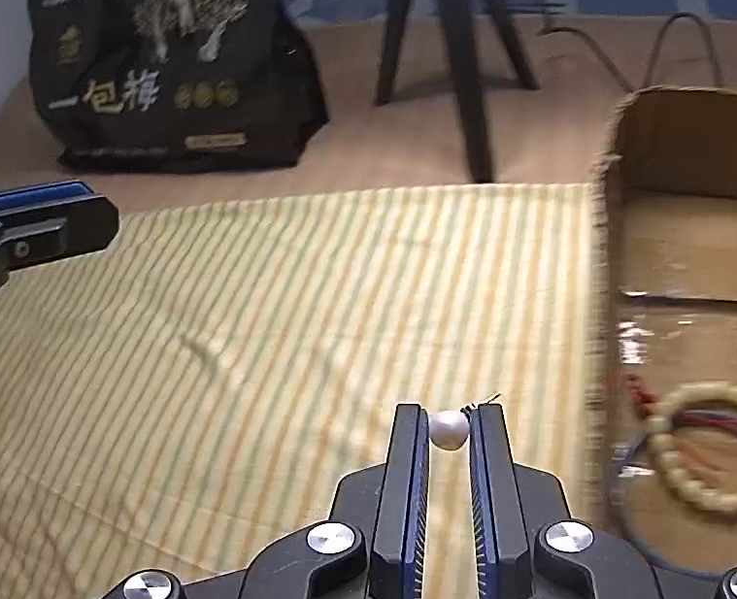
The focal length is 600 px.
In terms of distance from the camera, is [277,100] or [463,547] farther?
[277,100]

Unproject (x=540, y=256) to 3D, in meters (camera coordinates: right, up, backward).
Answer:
(0.084, 0.021, -0.284)

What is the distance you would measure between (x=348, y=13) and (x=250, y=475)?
498mm

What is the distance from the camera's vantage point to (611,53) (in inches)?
16.33

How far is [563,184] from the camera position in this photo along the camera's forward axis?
324 mm

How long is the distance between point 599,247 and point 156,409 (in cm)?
20.8

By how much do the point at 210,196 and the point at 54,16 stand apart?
0.672ft

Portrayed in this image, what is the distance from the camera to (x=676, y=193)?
28.3 centimetres

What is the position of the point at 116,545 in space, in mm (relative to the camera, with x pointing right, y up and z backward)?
(-110, -104, -224)

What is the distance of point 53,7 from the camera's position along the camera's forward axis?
14.84 inches

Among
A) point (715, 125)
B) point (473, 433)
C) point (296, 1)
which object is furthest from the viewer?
point (296, 1)

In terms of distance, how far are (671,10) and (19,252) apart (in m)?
0.585

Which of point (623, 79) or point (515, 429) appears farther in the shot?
point (623, 79)

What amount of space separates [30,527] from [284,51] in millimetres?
304

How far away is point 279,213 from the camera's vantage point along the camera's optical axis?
13.60 inches

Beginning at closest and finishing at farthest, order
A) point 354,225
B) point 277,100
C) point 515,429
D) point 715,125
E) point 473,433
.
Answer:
point 473,433, point 515,429, point 715,125, point 354,225, point 277,100

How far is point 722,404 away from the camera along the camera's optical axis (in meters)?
0.205

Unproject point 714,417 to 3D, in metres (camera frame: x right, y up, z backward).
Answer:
(0.131, -0.048, -0.199)

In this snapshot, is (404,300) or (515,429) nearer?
(515,429)

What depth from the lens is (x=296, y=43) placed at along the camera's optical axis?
36.0 centimetres

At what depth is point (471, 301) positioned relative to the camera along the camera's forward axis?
0.274 m

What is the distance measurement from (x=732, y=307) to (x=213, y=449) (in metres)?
0.237

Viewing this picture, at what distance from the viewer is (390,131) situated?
393mm
